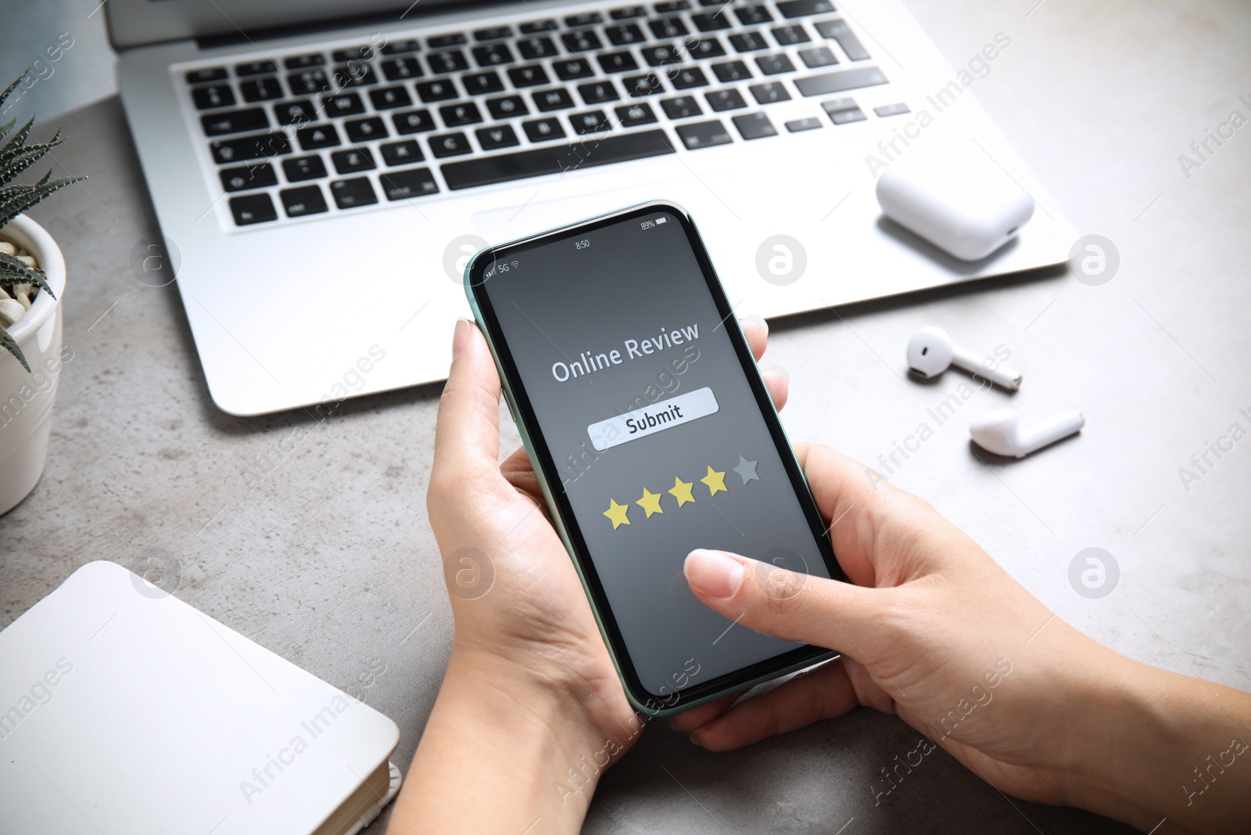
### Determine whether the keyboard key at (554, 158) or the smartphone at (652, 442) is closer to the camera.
the smartphone

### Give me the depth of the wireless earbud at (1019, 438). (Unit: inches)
16.0 in

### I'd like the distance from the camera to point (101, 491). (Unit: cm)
39.0 cm

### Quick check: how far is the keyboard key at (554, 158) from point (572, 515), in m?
0.158 m

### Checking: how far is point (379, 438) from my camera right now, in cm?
40.8 cm

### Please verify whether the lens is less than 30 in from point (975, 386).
yes

